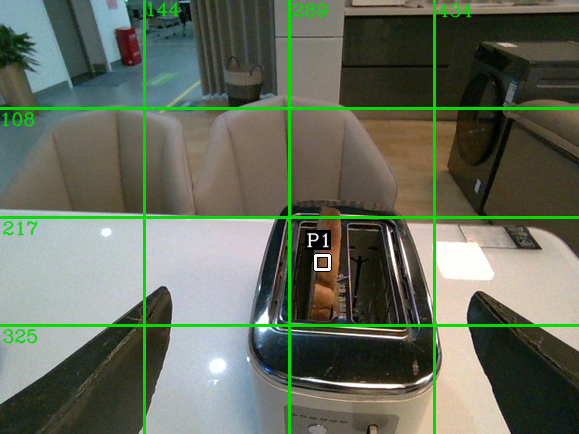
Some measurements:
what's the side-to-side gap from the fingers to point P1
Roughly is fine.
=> 2 centimeters to the right
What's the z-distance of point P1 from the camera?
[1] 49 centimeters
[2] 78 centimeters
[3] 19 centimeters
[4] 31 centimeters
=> 4
